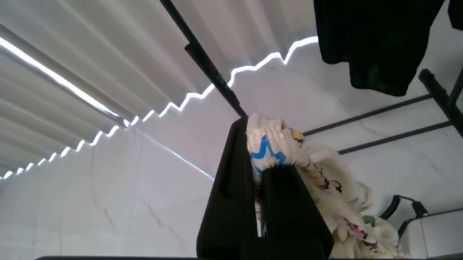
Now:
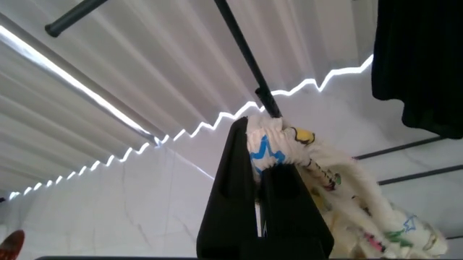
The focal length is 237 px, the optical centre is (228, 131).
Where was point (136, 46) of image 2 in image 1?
[86, 18]
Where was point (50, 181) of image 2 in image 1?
[20, 169]
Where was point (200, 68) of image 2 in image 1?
[158, 43]
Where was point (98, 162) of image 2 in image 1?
[68, 148]
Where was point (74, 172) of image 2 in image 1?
[44, 159]
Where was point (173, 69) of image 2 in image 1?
[130, 44]
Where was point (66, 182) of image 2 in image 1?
[36, 169]
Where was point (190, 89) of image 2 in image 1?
[152, 66]
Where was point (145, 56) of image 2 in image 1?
[98, 30]
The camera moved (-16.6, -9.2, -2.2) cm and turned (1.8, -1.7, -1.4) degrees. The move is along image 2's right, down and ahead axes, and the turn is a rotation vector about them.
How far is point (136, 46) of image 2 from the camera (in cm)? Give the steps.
In image 1: (86, 18)
Lens distortion: small
With the camera's turn undone = (86, 18) rotated by (-1.8, 1.7, 1.4) degrees = (100, 26)
Shift in x = 100 - 136 = -36 px
Pixels from centre = 100 - 228 = -128 px
Depth = (focal length × move right - pixels from centre × move ahead) / shift = (237 × (-16.6) - (-128) × (-2.2)) / (-36) = (-3934.2 - 281.6) / (-36) = -4215.8 / (-36) = 117.1 cm
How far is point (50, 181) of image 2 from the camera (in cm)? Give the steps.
In image 1: (20, 169)
Lens distortion: small
With the camera's turn undone = (20, 169) rotated by (-1.8, 1.7, 1.4) degrees = (30, 171)
Shift in x = 30 - 50 = -20 px
Pixels from centre = 30 - 228 = -198 px
Depth = (focal length × move right - pixels from centre × move ahead) / shift = (237 × (-16.6) - (-198) × (-2.2)) / (-20) = (-3934.2 - 435.6) / (-20) = -4369.8 / (-20) = 218.5 cm
